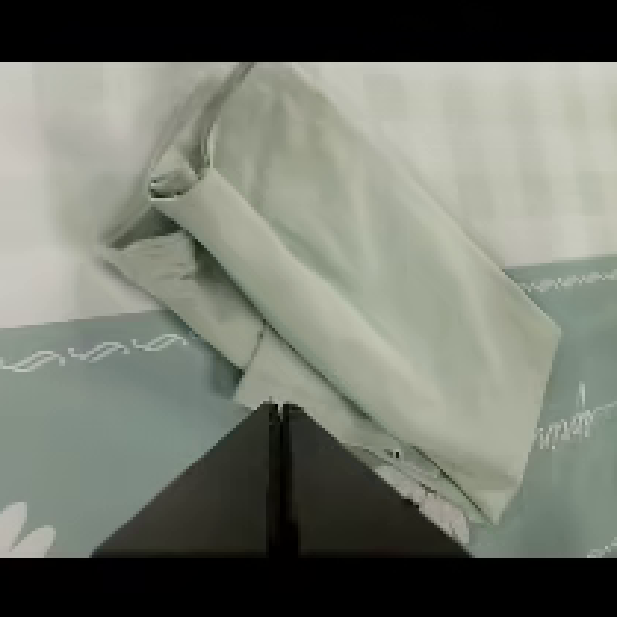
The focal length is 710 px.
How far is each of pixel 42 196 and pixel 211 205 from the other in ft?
0.318

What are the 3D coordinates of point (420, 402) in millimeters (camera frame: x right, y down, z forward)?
(77, 65, 486)

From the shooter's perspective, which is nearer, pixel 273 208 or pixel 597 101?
pixel 273 208

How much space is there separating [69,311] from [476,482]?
0.307 metres

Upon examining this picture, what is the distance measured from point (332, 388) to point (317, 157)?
0.152 m

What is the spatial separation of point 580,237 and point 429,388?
23.2 cm

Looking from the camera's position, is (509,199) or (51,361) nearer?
(51,361)

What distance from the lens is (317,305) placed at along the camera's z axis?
0.451m

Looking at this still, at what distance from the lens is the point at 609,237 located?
25.53 inches

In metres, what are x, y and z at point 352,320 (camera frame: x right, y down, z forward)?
(0.029, 0.008, 0.466)

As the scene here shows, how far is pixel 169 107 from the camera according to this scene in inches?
16.34

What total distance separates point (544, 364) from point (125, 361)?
0.344 m

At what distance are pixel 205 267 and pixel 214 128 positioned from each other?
86mm

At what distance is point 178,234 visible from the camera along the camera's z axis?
0.404 metres

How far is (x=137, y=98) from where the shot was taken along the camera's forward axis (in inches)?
15.90

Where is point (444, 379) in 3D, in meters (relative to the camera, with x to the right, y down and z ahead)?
(0.096, 0.050, 0.502)

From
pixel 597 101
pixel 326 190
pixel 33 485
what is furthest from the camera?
pixel 597 101

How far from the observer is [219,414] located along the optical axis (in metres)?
0.401

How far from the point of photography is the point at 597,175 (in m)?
0.655

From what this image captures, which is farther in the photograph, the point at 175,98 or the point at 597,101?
the point at 597,101

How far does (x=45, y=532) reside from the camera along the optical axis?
0.338 metres

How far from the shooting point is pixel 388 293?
1.598ft

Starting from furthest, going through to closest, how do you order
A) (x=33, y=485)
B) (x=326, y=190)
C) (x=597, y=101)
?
(x=597, y=101), (x=326, y=190), (x=33, y=485)
